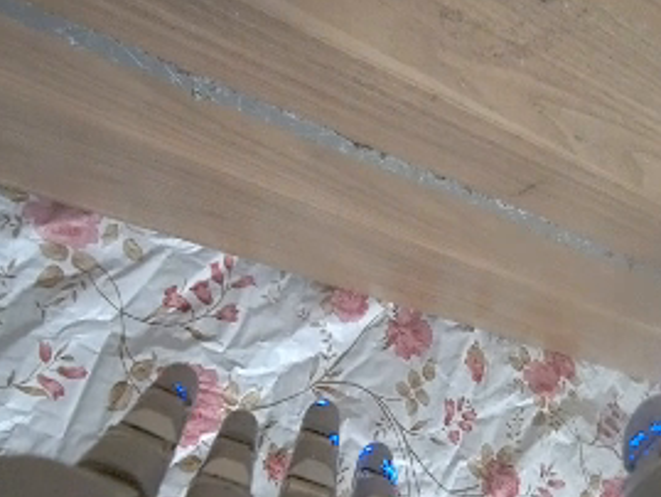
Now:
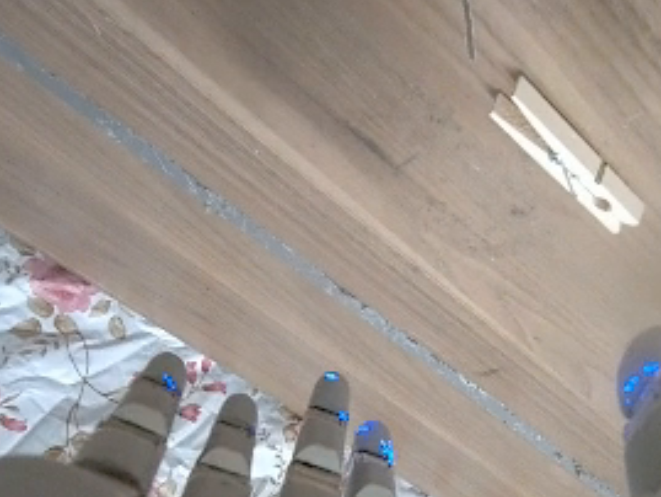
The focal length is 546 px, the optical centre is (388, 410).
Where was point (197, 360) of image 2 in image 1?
[219, 259]
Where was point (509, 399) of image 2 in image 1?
[552, 211]
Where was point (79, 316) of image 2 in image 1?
[94, 248]
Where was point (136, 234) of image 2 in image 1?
[126, 147]
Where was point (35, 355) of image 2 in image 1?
[68, 301]
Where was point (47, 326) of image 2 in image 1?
[68, 268]
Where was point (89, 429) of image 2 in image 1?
[143, 357]
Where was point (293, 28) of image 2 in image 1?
out of view
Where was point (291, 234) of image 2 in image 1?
[291, 99]
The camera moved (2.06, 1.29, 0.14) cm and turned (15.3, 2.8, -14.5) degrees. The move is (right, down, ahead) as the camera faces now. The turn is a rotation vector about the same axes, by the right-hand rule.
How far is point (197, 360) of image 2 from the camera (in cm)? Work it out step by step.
Match in image 1: (219, 259)
Lens distortion: small, but non-square pixels can throw off triangulation
Depth ≈ 55.1 cm
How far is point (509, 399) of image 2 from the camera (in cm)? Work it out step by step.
Match in image 1: (552, 211)
Lens distortion: small, but non-square pixels can throw off triangulation
Depth ≈ 39.2 cm
